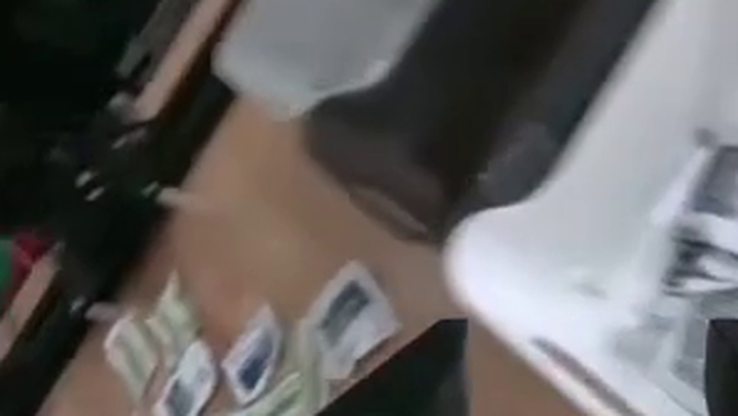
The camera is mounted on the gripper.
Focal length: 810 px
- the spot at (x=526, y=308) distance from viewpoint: 268 millimetres
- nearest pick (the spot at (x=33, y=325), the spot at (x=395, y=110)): the spot at (x=395, y=110)
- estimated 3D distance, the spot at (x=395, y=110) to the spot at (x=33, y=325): 455 millimetres
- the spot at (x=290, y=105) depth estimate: 468 millimetres
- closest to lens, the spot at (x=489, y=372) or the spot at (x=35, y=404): the spot at (x=489, y=372)
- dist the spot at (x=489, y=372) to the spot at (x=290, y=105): 200 millimetres
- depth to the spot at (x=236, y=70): 482 millimetres
